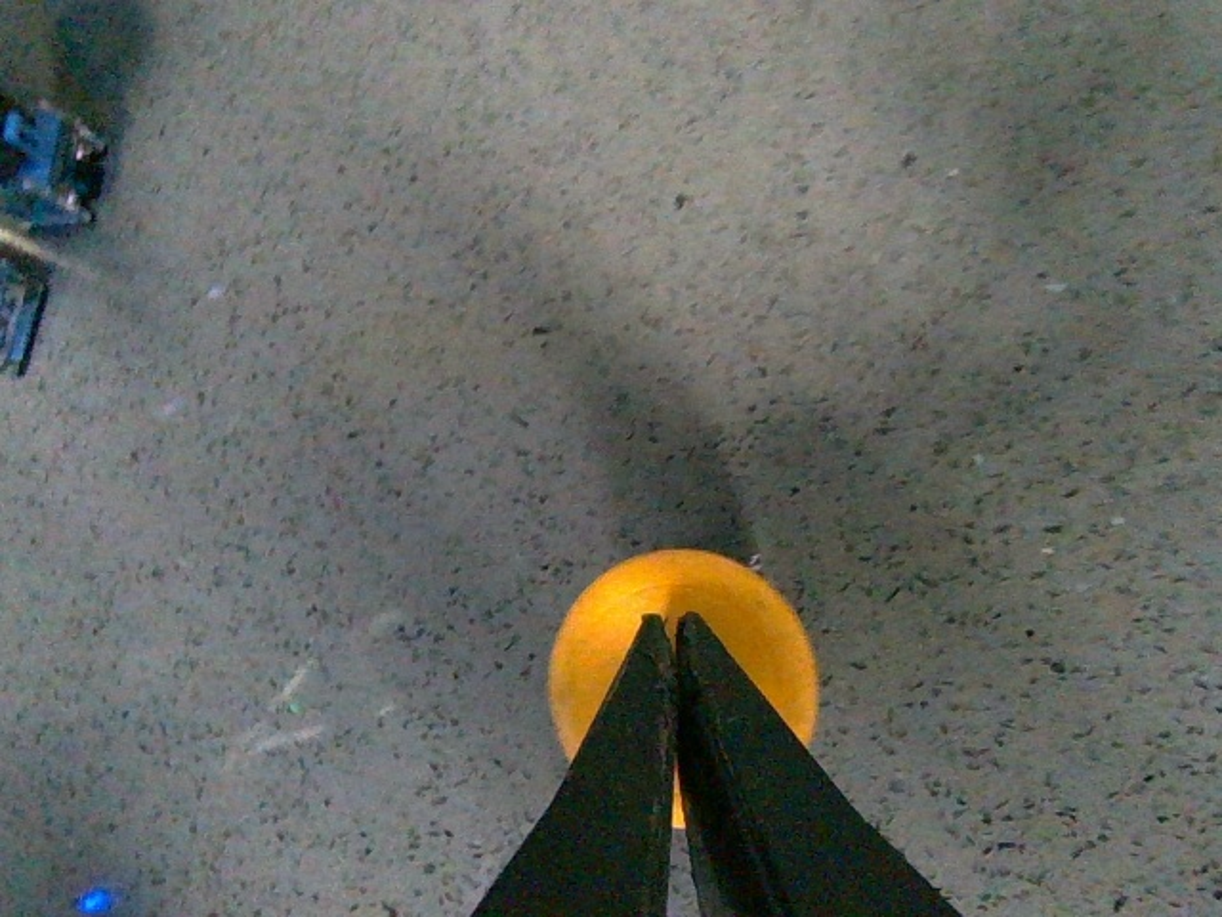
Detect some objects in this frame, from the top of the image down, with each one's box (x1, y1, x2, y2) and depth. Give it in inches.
- blue plastic object: [0, 96, 105, 231], 9.1 in
- yellow ball: [548, 550, 817, 760], 4.1 in

